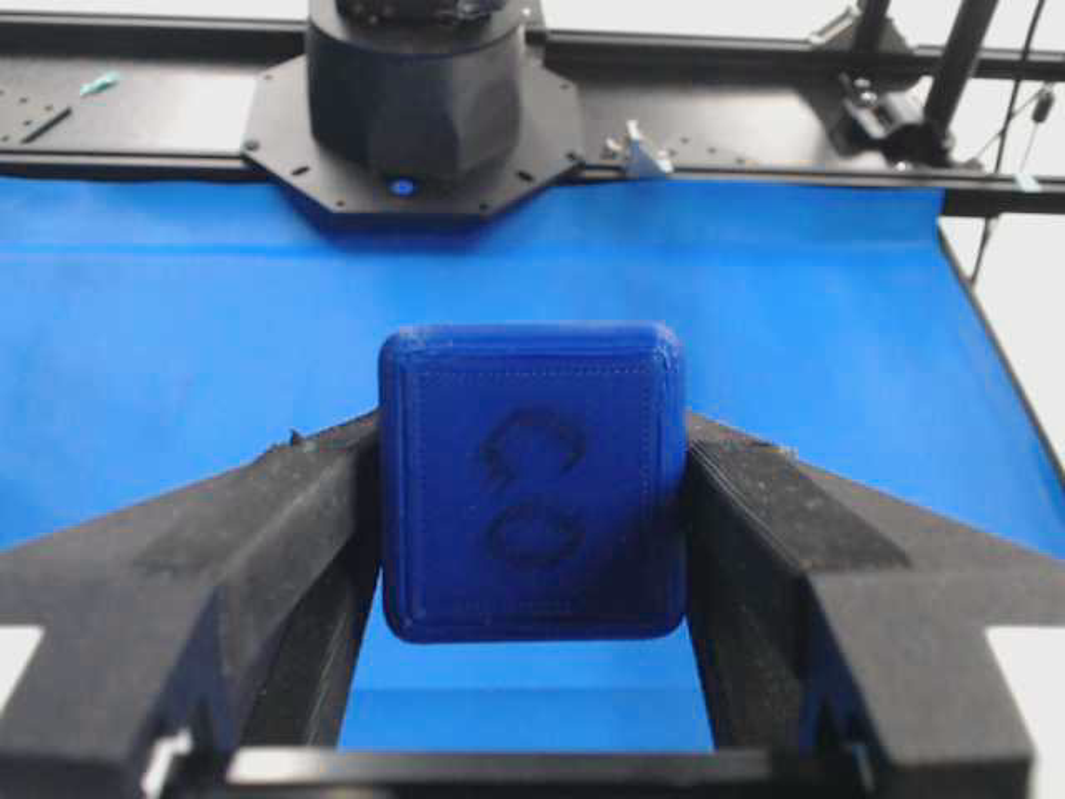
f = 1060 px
the block width estimate: 3.8 cm
